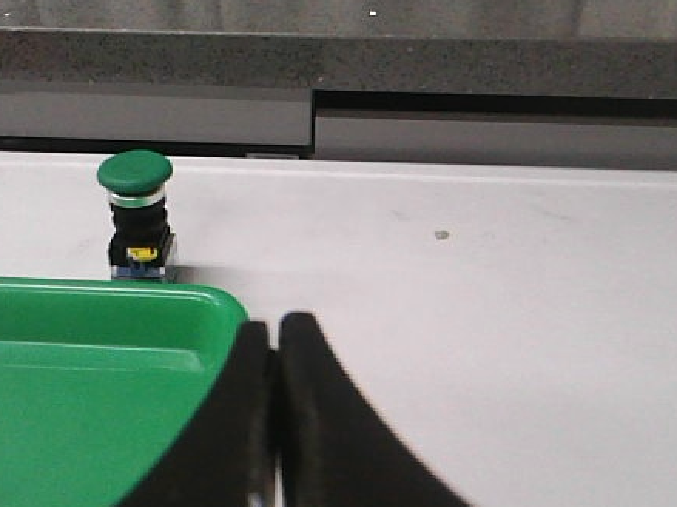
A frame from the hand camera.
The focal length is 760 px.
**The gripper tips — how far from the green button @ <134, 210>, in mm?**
275

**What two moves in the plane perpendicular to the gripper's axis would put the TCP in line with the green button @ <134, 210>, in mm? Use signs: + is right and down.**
[-73, 84]

